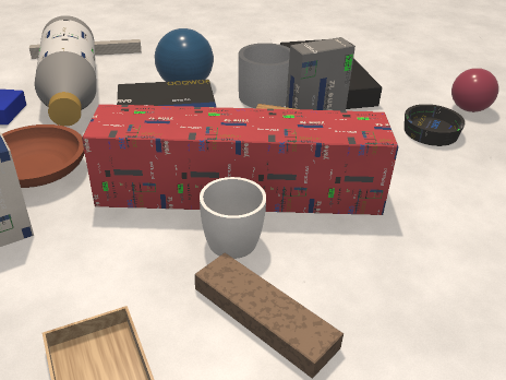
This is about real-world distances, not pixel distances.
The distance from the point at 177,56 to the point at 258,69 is 9.1 centimeters.
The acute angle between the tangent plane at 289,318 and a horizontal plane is 0°.
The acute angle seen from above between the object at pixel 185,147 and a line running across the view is 0°.
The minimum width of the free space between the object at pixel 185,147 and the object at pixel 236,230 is 1.3 centimeters.
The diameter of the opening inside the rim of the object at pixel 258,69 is 5.2 centimeters.
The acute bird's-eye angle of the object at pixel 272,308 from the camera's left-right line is 42°.
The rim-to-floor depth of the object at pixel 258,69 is 4.9 centimeters.
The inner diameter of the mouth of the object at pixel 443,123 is 5.2 centimeters.
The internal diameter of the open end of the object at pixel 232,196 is 4.3 centimeters.
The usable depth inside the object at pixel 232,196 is 4.1 centimeters.
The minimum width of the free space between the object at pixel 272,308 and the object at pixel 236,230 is 0.6 centimeters.
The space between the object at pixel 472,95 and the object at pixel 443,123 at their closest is 2.3 centimeters.
